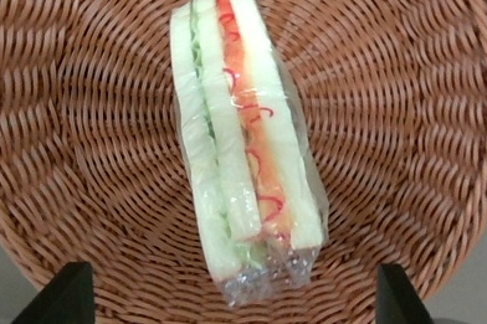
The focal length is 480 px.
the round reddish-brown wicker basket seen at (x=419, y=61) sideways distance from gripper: right: 99 mm
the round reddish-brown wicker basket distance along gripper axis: 133 mm
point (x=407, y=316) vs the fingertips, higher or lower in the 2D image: lower
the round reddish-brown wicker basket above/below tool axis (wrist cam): up: 64 mm
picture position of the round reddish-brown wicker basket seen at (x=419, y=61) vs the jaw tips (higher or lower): higher
